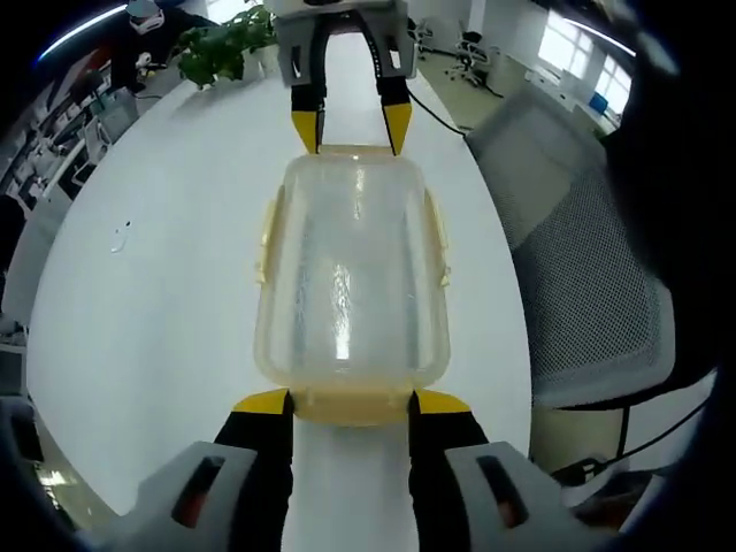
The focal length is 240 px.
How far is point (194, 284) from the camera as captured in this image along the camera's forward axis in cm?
22.7

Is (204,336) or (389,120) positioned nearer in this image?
(389,120)

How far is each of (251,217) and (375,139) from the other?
8.79 inches

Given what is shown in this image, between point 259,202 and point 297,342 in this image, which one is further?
point 259,202

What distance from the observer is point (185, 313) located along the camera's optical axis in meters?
0.212

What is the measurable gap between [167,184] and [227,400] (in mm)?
376

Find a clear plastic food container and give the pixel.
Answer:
(351, 276)

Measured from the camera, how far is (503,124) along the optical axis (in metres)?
0.296

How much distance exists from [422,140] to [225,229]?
1.057 feet

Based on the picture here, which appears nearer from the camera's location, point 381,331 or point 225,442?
point 225,442

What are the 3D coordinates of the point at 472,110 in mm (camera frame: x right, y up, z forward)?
(1204, 1804, 1997)

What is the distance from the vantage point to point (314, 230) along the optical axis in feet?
0.613

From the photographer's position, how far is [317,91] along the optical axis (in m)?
0.143

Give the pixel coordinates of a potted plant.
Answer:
[224, 46]

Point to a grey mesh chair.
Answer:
[587,288]

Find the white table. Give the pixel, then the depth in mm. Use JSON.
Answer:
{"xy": [173, 288], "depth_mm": 224}

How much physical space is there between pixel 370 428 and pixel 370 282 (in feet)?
0.397

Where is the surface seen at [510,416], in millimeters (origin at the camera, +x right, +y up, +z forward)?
(142, -134, 173)

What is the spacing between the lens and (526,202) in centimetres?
27.7

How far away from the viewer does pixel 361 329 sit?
0.167 m

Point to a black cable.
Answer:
(437, 115)

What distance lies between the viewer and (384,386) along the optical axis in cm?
10.8
